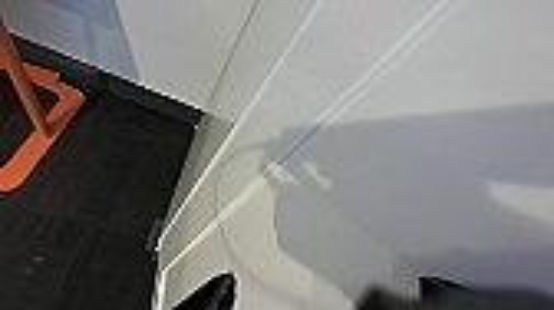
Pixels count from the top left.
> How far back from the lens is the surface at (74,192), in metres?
0.903 m.
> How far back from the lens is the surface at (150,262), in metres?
0.918 m.
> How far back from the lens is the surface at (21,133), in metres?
0.905 m.
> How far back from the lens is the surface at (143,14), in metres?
0.892 m.
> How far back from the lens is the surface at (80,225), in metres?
0.872 m.
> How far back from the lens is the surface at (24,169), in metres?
0.871 m.
